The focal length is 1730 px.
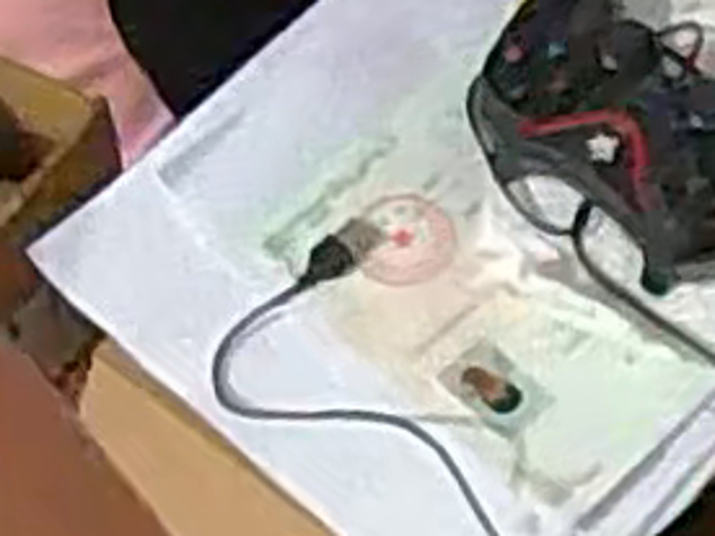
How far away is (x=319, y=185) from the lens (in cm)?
71.4

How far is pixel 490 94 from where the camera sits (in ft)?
2.240

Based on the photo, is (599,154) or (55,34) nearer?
(599,154)

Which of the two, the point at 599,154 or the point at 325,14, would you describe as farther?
the point at 325,14

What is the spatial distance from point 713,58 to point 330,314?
0.193 meters

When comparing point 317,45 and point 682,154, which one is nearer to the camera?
point 682,154

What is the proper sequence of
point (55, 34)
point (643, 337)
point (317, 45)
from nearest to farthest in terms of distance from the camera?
point (643, 337) < point (317, 45) < point (55, 34)

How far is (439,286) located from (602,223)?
7.0 cm

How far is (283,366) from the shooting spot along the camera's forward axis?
67.7 cm

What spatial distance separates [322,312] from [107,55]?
0.393m

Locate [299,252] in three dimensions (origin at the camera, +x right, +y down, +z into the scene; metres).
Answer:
(-0.023, -0.006, 0.700)

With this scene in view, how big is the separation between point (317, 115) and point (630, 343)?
16.7 centimetres

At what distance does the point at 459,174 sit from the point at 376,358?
0.088 m

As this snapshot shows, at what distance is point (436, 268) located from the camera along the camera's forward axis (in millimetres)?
696

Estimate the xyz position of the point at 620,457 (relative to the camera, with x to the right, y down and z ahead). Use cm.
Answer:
(9.8, 7.1, 64.6)

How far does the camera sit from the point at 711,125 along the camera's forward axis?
2.169 feet

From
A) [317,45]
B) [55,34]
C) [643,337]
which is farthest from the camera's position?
[55,34]

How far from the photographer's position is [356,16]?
29.53 inches

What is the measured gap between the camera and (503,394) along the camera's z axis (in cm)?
66.7

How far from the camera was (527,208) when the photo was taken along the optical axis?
700mm

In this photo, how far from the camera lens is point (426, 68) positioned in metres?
0.734

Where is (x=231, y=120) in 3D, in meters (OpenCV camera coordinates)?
(-0.053, -0.062, 0.729)
